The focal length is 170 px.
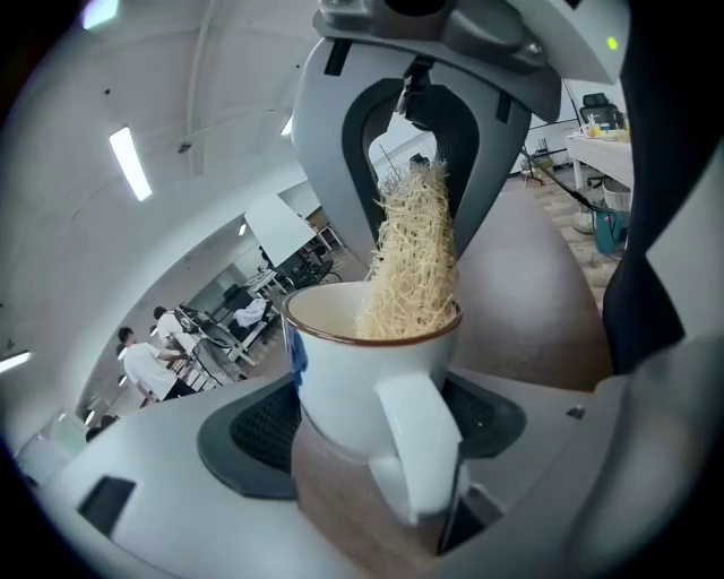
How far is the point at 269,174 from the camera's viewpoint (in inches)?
128.15

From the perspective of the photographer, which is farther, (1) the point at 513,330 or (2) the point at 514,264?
(2) the point at 514,264

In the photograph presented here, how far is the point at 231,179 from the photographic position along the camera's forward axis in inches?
105.59

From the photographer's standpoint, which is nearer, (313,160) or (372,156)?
(313,160)

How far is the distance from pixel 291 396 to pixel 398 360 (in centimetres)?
5.7

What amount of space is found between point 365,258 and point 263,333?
12.149 ft

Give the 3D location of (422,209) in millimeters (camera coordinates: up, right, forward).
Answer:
(32, 24, 65)

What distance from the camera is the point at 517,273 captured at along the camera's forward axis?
0.25 meters

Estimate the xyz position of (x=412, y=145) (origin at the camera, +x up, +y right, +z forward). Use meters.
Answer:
(2.993, 1.017, 2.879)

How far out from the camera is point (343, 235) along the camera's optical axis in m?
0.08

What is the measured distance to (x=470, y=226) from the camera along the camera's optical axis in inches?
3.08

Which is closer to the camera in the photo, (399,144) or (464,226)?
(464,226)

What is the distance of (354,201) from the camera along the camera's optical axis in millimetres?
72

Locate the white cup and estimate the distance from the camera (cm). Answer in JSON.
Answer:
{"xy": [360, 373], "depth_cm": 4.6}

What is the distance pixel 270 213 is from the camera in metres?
0.41

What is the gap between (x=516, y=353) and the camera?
167 millimetres

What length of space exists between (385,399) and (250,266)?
576.3 cm

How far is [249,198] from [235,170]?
0.74 m
